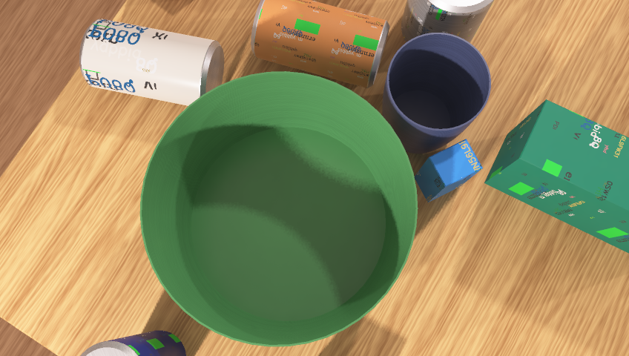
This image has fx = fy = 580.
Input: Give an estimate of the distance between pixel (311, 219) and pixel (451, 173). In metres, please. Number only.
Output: 0.147
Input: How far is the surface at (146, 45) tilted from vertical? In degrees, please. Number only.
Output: 81
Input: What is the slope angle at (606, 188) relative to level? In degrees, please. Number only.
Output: 0
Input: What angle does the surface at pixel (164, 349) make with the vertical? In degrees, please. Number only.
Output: 0
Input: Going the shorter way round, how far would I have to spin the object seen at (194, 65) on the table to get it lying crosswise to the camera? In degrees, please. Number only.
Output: 12
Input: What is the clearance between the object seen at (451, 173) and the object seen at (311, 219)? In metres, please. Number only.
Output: 0.023
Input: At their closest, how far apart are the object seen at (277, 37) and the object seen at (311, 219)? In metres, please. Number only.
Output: 0.040
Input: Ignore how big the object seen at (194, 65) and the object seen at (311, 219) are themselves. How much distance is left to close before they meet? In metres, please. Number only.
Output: 0.030
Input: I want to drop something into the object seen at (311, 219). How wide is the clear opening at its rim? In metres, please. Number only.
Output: 0.212
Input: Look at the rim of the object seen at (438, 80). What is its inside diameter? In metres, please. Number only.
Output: 0.081
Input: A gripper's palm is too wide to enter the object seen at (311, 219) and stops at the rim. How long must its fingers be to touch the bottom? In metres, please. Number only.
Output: 0.115
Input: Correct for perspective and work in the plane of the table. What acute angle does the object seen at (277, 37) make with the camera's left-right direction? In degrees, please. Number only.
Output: 17
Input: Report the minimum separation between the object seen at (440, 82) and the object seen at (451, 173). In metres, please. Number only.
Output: 0.007
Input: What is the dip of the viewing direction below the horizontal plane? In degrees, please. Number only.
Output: 79
